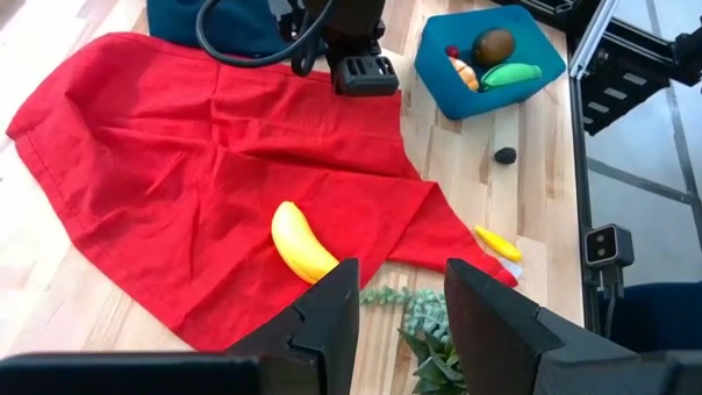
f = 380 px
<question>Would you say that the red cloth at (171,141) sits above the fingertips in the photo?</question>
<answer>yes</answer>
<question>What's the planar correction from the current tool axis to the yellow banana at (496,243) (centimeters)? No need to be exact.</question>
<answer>13 to the right, 13 down</answer>
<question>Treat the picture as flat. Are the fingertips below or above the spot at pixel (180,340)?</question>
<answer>above</answer>
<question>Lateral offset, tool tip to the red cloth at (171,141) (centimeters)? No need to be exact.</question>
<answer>21 to the left</answer>
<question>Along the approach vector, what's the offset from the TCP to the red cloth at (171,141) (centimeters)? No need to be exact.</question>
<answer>28</answer>
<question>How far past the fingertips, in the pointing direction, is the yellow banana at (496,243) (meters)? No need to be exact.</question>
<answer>0.30</answer>
